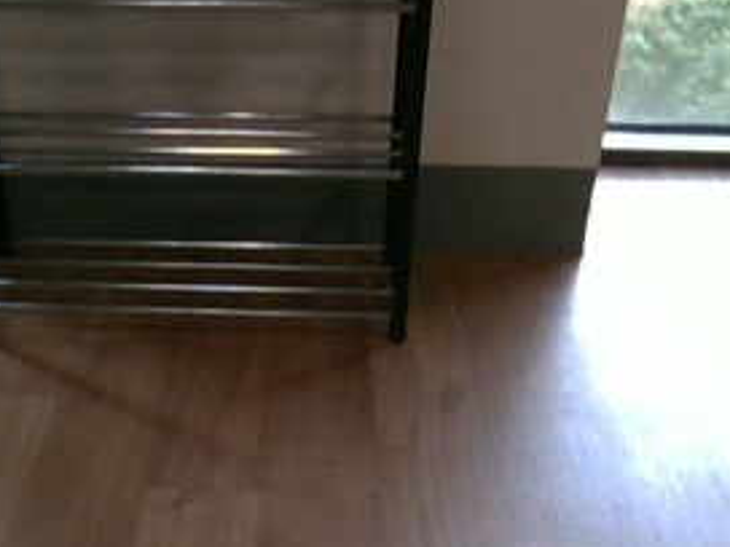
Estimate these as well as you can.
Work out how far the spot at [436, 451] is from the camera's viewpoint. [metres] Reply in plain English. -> The spot at [436, 451] appears at a camera distance of 1.02m.
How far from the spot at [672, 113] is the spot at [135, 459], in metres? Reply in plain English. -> From the spot at [135, 459] to the spot at [672, 113] it is 1.05m.
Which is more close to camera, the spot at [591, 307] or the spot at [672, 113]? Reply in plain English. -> The nearer to the camera, of the spot at [591, 307] and the spot at [672, 113], is the spot at [591, 307].
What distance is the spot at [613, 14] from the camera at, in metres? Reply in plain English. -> The range from the camera to the spot at [613, 14] is 1.28m.
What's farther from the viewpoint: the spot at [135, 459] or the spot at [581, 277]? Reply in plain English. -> Looking at the spot at [135, 459] and the spot at [581, 277], the one further back is the spot at [581, 277].
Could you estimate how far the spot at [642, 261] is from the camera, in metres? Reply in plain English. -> The spot at [642, 261] is at a depth of 1.42m.
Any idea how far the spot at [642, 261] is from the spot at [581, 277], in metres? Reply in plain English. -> Measured in 3D, the distance from the spot at [642, 261] to the spot at [581, 277] is 0.10m.
